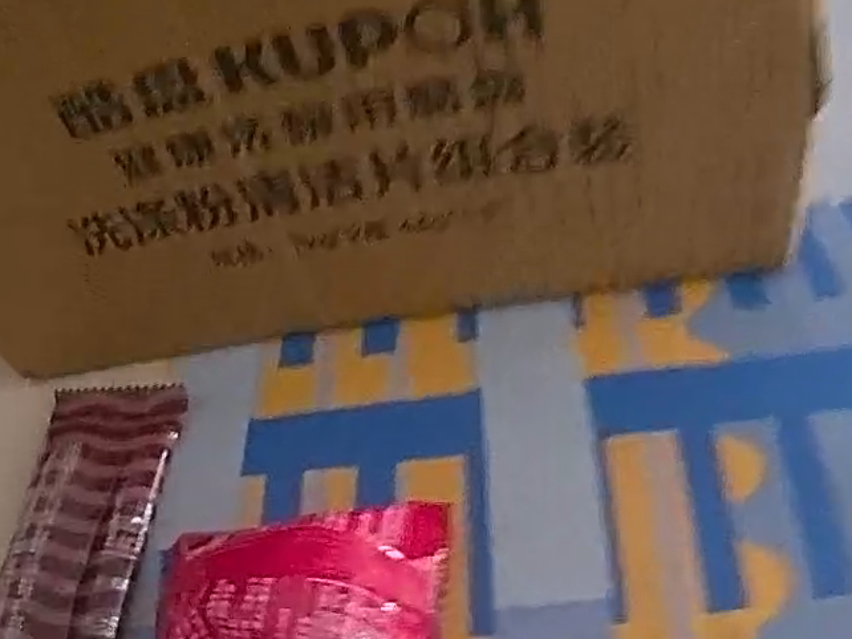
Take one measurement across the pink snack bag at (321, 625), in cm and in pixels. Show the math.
Physical span ≈ 5.6 cm
Opposite edges: (157, 630), (441, 622)
Span in the image = √((441 − 157)² + (630 − 622)²) = 284 px
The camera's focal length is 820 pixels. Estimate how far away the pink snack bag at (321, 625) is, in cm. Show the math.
Distance from the camera = focal length × physical span ÷ span in the image = 820 × 5.6 ÷ 284 = 16.2 cm
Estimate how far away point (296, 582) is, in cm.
15.3
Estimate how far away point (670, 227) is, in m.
0.181
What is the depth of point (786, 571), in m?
0.149
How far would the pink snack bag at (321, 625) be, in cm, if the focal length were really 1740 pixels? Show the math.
Distance from the camera = focal length × physical span ÷ span in the image = 1740 × 5.6 ÷ 284 = 34.3 cm
